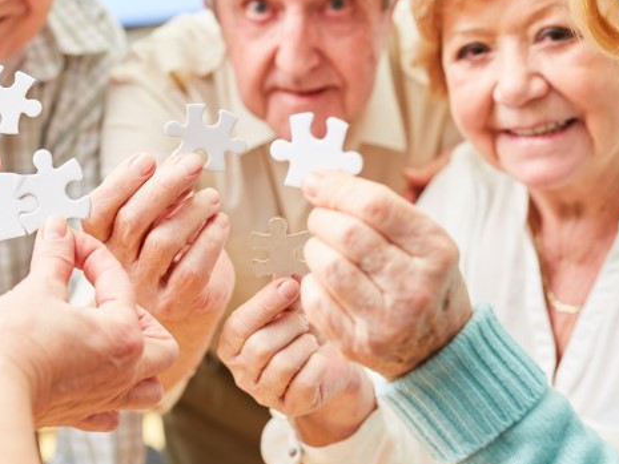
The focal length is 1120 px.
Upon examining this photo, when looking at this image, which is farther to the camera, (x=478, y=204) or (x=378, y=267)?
(x=478, y=204)

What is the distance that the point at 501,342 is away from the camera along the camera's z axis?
4.02 feet

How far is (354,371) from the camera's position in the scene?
67.8 inches

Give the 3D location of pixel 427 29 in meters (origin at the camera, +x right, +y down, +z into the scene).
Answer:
(0.21, -0.36, 1.99)

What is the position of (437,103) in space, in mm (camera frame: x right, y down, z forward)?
(260, -264, 2294)

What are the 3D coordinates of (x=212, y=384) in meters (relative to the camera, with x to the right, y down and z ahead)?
(-0.21, 0.34, 2.47)

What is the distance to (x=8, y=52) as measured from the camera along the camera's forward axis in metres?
2.11

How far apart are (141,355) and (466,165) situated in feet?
3.39

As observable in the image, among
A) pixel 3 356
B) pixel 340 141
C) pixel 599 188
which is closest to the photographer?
pixel 3 356

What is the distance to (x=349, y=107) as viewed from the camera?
7.22 feet

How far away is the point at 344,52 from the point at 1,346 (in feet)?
3.87

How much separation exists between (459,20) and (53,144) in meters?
0.83

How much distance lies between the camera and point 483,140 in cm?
197

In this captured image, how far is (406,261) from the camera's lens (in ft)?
3.88

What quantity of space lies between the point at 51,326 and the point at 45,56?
3.77ft

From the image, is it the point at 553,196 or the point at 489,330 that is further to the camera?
the point at 553,196

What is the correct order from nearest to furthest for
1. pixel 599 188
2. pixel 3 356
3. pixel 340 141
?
pixel 3 356 < pixel 340 141 < pixel 599 188

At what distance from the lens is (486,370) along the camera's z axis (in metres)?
1.21

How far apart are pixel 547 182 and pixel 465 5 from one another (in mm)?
332

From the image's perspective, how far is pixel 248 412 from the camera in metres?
2.49

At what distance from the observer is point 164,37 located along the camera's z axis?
236 cm

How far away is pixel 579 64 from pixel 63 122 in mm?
994
